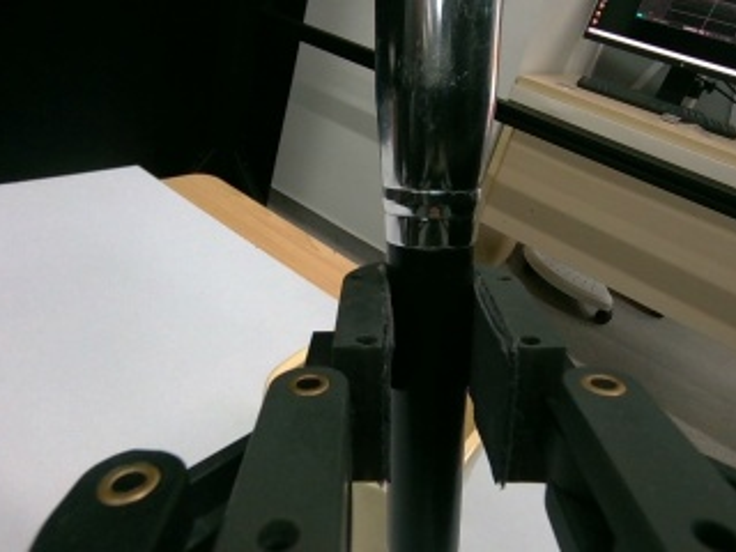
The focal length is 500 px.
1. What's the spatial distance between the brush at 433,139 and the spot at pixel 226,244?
0.430 m.
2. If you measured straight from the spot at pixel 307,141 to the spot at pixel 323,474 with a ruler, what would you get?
1.786 m.
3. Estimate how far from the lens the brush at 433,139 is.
0.081 m.
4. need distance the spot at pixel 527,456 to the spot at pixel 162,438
0.268 m.
